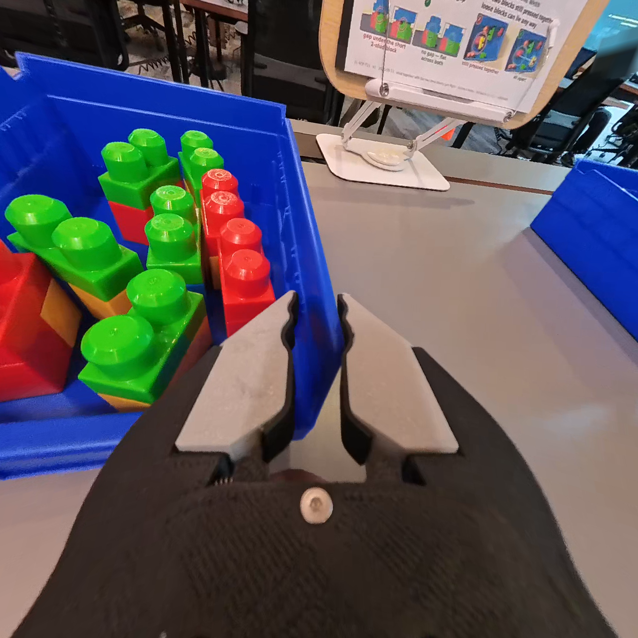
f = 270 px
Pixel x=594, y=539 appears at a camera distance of 0.180 m.
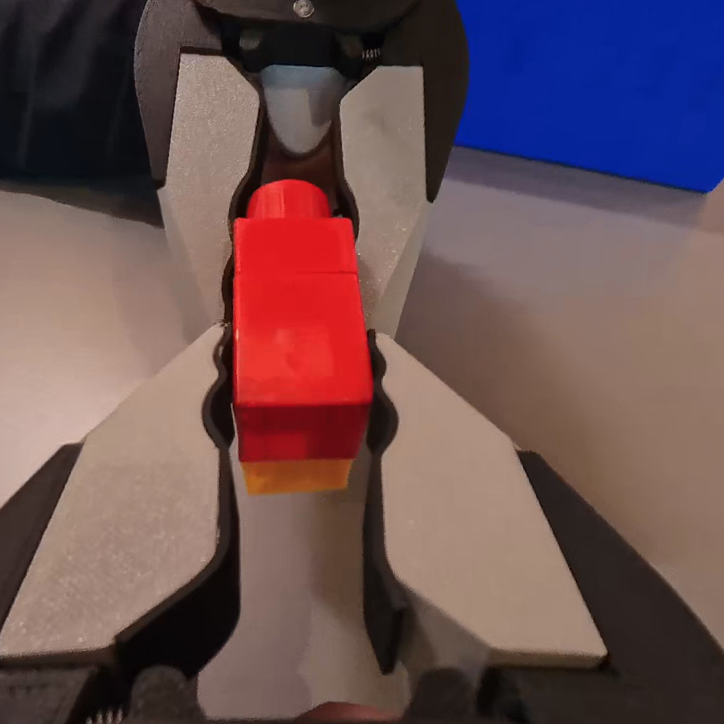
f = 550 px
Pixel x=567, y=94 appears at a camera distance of 0.317 m.
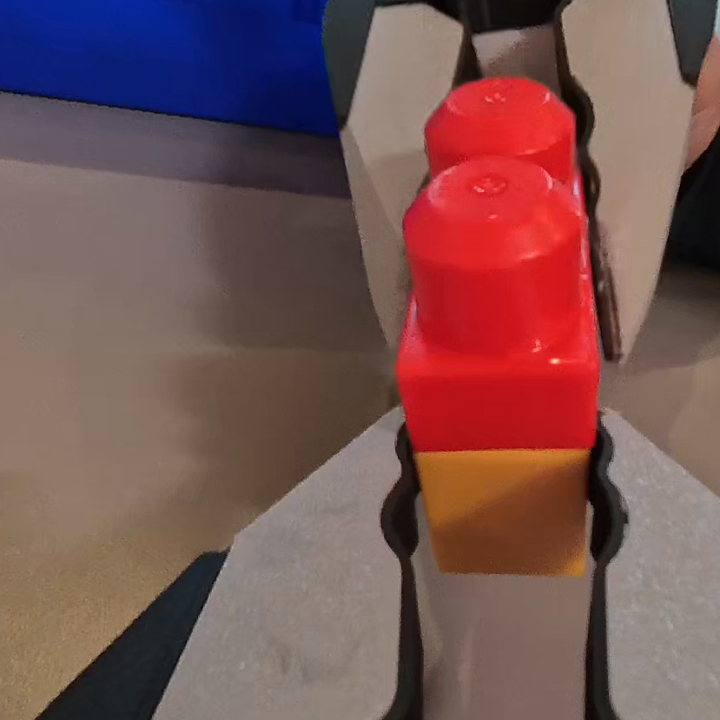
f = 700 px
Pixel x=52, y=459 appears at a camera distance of 0.225 m.
